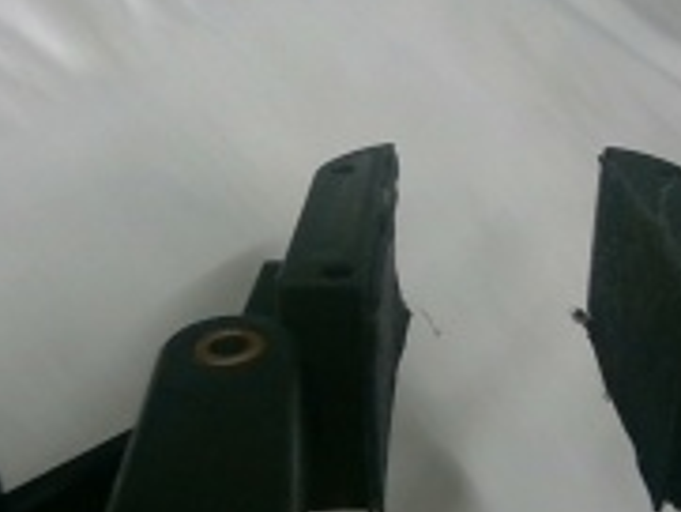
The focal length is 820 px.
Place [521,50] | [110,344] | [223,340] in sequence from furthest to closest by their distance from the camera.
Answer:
[521,50], [110,344], [223,340]

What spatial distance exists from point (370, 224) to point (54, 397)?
9.8 centimetres

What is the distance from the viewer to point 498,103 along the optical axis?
217 mm

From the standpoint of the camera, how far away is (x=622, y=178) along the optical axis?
0.307ft

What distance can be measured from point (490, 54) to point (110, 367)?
0.13 m

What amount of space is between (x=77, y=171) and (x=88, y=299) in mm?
34

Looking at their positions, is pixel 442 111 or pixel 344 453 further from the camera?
pixel 442 111

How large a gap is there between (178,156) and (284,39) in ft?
0.16

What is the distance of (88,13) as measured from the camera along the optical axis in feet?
0.72

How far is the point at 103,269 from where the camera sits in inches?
7.07

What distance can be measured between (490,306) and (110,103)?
10.4cm

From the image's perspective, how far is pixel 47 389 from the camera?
165 mm

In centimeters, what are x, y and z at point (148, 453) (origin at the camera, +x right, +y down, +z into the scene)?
(-1.4, 1.5, 6.4)

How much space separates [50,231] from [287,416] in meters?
0.13

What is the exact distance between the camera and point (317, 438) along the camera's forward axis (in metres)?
0.08

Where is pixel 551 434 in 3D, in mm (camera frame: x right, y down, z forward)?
(43, 37, 167)

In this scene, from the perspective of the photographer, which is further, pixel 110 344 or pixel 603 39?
pixel 603 39

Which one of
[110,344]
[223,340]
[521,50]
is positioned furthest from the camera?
[521,50]

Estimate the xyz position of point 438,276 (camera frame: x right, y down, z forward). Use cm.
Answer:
(2.3, 0.5, 18.5)

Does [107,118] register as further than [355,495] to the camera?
Yes

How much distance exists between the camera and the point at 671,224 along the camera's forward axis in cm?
8.3

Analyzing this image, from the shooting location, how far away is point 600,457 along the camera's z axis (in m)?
0.17

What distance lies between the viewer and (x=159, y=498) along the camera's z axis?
0.06m
